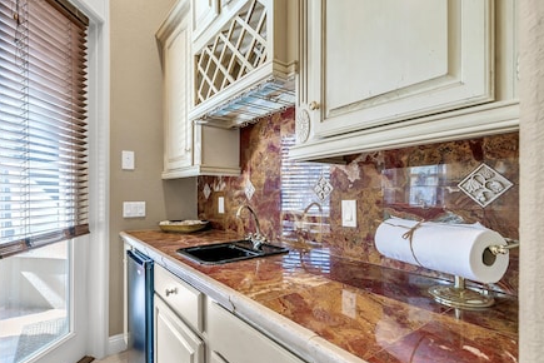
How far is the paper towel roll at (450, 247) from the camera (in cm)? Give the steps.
Endpoints: (377, 227), (509, 261)
Physical size ≈ 31.8 cm
Apparent size = √((509 - 377)² + (261 - 227)²) = 136 px
Focal length ≈ 290 px
Distance from the camera = focal length × physical size / apparent size = 290 × 31.8 / 136 = 67.8 cm
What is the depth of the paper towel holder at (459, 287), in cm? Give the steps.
Endpoints: (436, 302), (518, 241)
Physical size ≈ 26.2 cm
Apparent size = √((518 - 436)² + (302 - 241)²) = 102 px
Distance from the camera = focal length × physical size / apparent size = 290 × 26.2 / 102 = 74.5 cm
